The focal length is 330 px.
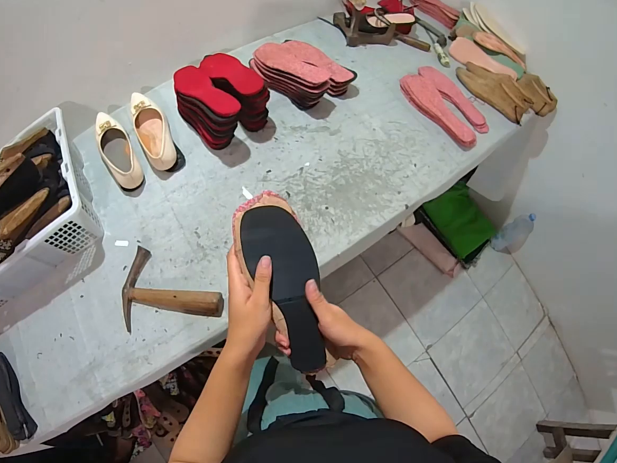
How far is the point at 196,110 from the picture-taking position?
2.095 feet

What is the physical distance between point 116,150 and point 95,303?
1.216 feet

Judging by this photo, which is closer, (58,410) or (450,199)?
(58,410)

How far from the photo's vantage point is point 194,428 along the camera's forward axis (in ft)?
1.062

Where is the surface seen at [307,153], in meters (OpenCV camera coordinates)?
(0.000, -0.173, 0.715)

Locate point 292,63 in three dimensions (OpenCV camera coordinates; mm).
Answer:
(-27, -412, 721)

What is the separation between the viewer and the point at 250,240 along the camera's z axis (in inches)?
14.71

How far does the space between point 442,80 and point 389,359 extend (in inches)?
32.25

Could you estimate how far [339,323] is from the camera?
36.9 centimetres

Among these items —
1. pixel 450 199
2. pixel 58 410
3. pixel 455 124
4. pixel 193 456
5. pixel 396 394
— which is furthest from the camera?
pixel 450 199

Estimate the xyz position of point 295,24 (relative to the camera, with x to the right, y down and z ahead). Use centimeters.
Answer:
(-1.9, -67.7, 90.8)

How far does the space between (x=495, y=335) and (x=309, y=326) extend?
1.315 metres

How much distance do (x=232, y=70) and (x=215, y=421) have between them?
66.7 cm

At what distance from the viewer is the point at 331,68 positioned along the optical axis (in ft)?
2.520

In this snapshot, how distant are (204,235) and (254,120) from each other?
29.2cm

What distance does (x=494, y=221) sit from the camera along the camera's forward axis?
143.7 centimetres

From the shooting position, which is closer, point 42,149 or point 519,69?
point 42,149

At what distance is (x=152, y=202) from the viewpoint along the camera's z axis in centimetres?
65.1

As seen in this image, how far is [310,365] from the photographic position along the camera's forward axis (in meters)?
0.405

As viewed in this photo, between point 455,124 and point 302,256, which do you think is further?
point 455,124

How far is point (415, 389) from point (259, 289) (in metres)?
0.241

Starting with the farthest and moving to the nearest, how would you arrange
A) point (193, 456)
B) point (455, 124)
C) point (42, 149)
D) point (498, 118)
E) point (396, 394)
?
point (498, 118) → point (455, 124) → point (42, 149) → point (396, 394) → point (193, 456)

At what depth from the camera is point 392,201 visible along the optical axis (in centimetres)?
68.1
